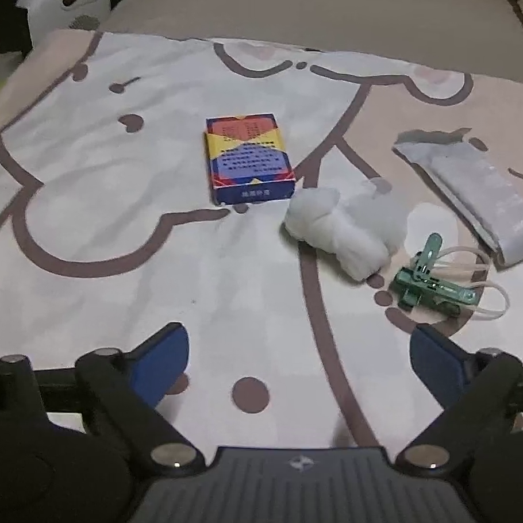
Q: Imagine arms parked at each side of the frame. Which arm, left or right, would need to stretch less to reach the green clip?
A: right
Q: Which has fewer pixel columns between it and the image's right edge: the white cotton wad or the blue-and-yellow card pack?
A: the white cotton wad
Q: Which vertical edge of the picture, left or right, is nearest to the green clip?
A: right
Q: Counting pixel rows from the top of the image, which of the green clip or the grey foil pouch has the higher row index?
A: the green clip
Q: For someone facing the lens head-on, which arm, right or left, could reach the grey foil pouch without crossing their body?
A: left
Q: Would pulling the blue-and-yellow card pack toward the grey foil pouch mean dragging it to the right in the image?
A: yes
